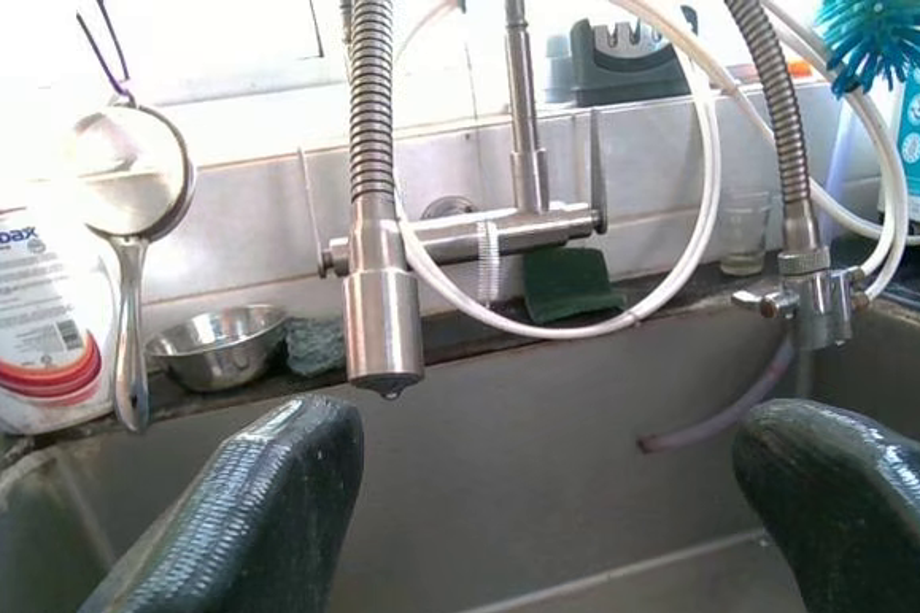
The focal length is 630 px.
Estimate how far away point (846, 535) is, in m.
0.075
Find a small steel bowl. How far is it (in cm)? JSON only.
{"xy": [220, 350], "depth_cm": 37.0}
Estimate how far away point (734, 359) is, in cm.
45.5
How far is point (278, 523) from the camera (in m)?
0.067
